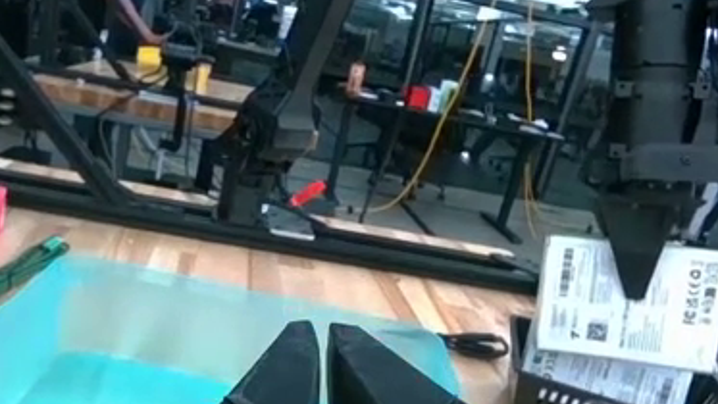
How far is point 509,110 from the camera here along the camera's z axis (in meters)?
4.738

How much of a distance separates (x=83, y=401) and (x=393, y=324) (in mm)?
203

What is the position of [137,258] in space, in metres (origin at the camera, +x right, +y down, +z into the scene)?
(-0.214, 0.054, 0.582)

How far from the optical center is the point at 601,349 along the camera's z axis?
46.4cm

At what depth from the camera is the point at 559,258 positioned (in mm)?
469

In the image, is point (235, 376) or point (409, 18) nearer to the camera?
point (235, 376)

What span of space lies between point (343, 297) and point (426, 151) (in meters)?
3.929

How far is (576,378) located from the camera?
476 millimetres

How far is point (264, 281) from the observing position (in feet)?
1.979

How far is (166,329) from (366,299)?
0.862 ft

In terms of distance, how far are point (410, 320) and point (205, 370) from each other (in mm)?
243

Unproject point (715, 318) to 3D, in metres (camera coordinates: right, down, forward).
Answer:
(0.241, 0.081, 0.458)

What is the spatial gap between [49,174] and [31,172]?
0.070 feet

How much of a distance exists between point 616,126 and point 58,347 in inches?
15.96

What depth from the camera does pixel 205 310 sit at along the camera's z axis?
1.329 feet

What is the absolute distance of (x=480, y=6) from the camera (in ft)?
15.047

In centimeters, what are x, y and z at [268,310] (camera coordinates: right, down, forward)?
(-6.0, 7.2, 40.8)

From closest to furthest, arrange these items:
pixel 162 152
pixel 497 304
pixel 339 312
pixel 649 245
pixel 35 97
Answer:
pixel 339 312
pixel 649 245
pixel 35 97
pixel 497 304
pixel 162 152

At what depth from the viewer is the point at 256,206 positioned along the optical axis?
2.298ft

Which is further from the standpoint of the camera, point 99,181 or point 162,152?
point 162,152

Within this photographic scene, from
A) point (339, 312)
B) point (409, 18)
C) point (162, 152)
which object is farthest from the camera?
point (409, 18)

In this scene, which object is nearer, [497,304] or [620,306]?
[620,306]

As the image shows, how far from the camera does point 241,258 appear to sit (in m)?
0.654
